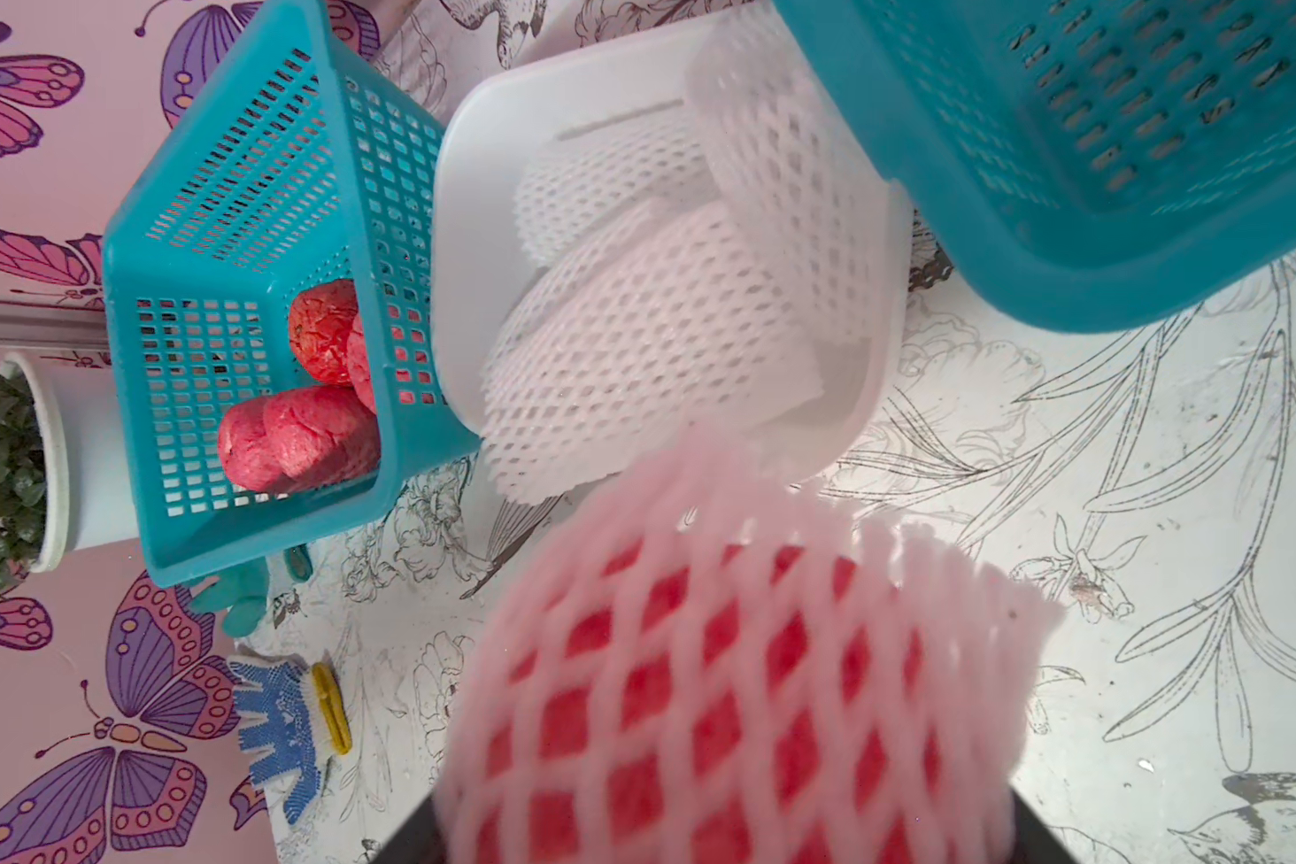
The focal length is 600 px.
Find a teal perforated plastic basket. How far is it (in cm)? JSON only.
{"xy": [148, 297], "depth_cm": 47.6}
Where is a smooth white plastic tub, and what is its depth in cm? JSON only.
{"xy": [453, 231], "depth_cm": 31.6}
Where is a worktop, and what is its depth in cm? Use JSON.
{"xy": [1259, 554], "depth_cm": 20.0}
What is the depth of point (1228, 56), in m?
0.196
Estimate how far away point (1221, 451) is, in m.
0.204
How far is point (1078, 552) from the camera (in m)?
0.228
